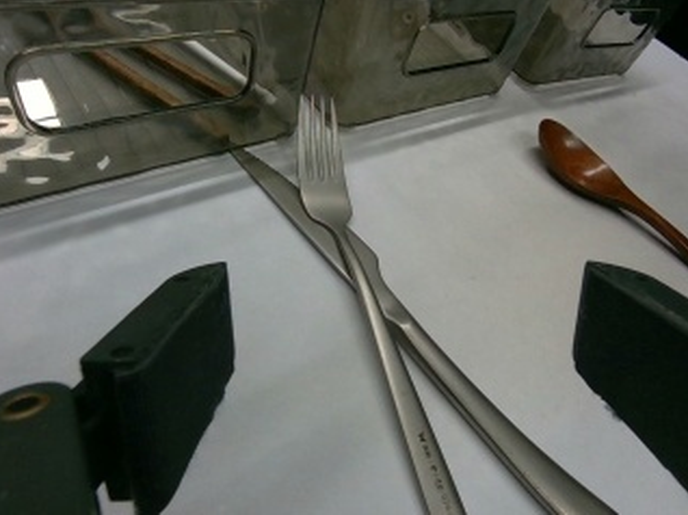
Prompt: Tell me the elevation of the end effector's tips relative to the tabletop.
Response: About 2.8 inches

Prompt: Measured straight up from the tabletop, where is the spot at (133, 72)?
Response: About 2.0 inches

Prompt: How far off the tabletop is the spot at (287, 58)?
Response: About 1.9 inches

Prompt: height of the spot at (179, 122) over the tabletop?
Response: About 1.0 inches

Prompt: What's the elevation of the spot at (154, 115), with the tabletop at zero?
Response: About 1.2 inches

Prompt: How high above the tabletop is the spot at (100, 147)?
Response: About 0.8 inches

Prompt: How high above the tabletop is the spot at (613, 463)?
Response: About 0.0 inches

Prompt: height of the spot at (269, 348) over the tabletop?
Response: About 0.0 inches

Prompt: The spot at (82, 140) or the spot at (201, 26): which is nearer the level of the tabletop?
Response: The spot at (82, 140)

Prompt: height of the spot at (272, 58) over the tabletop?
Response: About 1.9 inches

